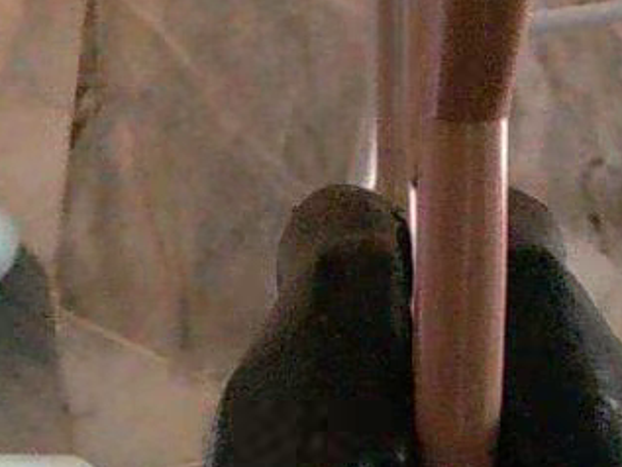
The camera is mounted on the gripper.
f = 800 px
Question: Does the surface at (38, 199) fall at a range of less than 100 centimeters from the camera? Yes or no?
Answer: yes

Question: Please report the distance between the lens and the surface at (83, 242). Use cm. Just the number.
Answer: 75

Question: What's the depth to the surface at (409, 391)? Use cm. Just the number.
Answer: 6

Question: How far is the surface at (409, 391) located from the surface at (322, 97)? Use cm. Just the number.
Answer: 74

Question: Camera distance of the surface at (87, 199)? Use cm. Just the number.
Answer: 77

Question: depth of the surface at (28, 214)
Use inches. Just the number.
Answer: 30

